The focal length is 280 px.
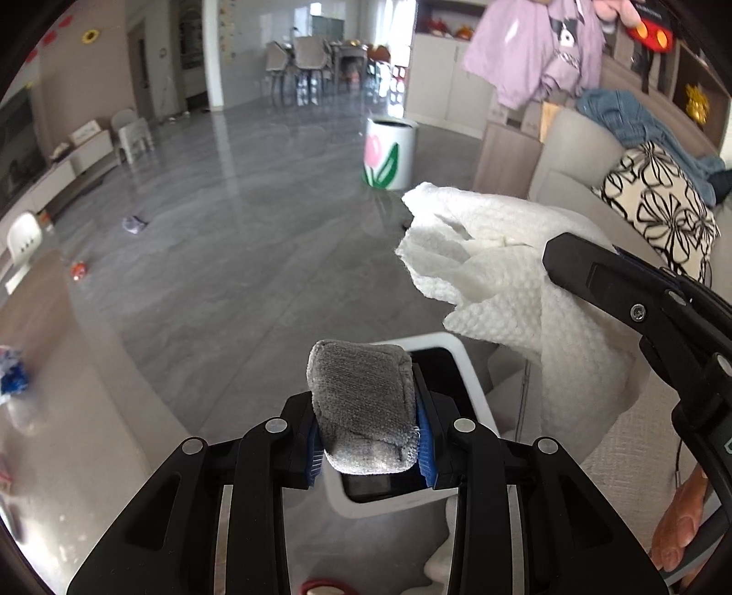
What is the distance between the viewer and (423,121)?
1.925 m

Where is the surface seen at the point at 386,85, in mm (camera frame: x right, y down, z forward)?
(313, -3509, 3470)

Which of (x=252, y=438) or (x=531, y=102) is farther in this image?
(x=531, y=102)

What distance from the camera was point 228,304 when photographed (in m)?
0.712

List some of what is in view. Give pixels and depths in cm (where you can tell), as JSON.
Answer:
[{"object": "paper towel", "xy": [494, 270]}, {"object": "tulip", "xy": [389, 154], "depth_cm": 99.6}, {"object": "grey rolled sock", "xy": [364, 408], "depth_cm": 8.1}, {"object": "white-rimmed bin", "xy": [462, 362], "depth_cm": 33.2}]

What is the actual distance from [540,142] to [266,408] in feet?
3.562

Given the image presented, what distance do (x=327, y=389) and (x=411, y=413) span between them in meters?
0.028

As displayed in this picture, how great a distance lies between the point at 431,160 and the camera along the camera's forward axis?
1385 mm

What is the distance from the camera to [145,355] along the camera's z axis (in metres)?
0.585

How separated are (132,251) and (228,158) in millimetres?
883

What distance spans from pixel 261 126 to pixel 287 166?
1061 mm

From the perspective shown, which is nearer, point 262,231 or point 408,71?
point 262,231

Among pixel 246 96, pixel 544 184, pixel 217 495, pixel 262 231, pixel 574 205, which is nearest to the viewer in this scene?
pixel 217 495

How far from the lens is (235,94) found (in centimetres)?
251.0

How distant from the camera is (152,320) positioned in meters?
0.657

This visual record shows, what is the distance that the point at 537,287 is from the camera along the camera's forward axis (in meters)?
0.079

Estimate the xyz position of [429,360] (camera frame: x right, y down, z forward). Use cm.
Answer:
(8.1, 7.1, 35.7)

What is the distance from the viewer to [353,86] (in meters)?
3.068
